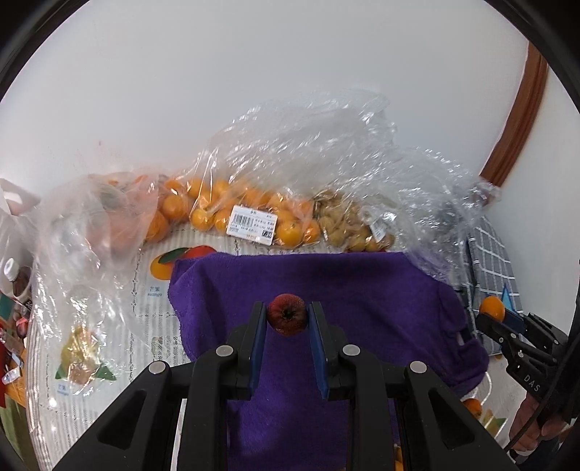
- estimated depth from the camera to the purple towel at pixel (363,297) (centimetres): 25
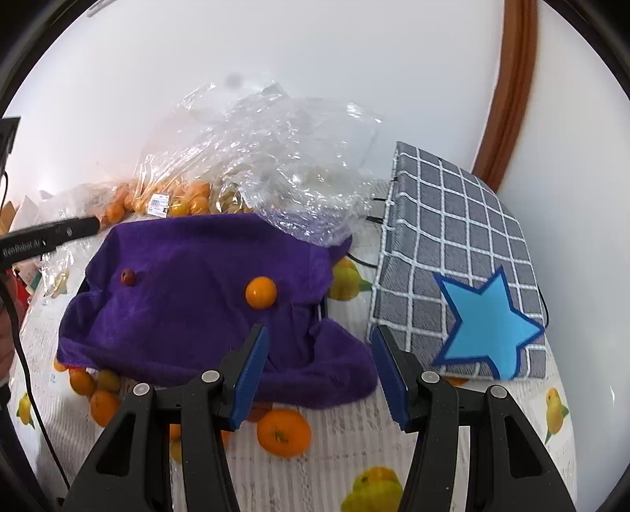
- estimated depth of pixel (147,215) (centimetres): 36
